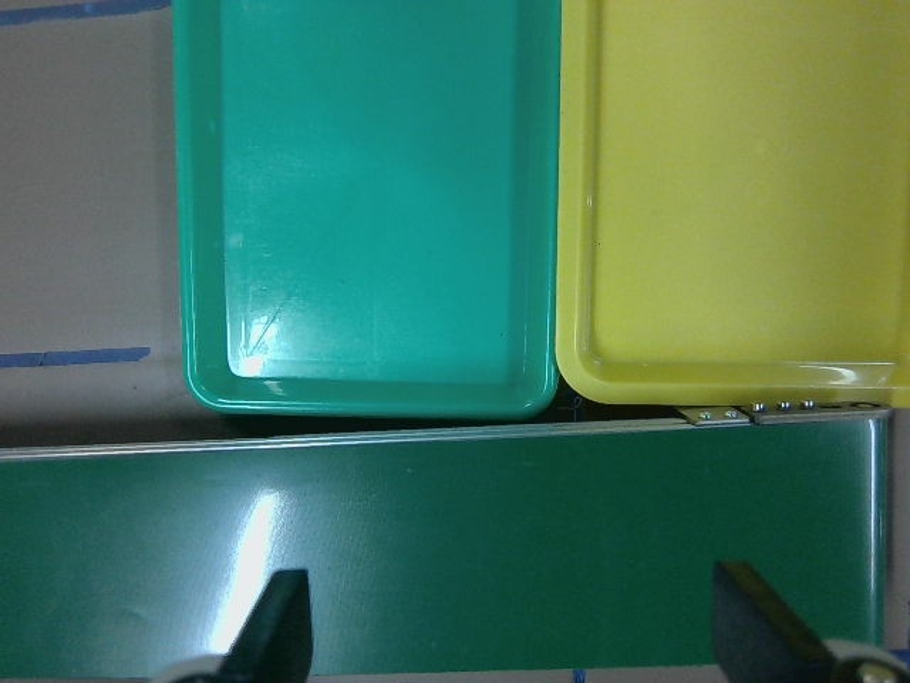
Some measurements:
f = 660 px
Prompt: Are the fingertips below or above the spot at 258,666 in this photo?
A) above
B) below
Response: A

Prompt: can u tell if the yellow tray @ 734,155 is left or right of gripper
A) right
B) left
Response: A

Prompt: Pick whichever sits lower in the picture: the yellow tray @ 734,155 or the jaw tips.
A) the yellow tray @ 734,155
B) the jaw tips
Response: B

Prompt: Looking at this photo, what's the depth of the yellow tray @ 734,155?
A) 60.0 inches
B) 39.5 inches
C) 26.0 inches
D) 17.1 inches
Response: D

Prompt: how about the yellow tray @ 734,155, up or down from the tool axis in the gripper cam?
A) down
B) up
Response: B

